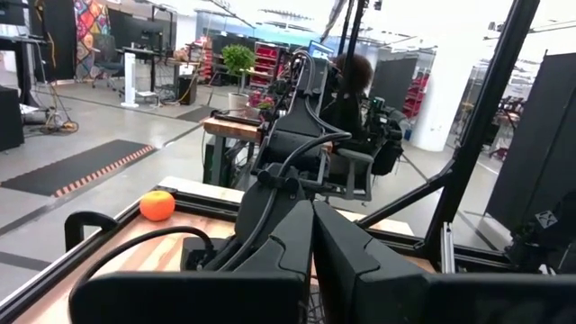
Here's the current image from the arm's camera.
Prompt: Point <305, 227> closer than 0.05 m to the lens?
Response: no

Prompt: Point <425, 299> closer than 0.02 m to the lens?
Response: no

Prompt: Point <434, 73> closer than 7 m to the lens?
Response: yes

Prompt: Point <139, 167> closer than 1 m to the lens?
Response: no

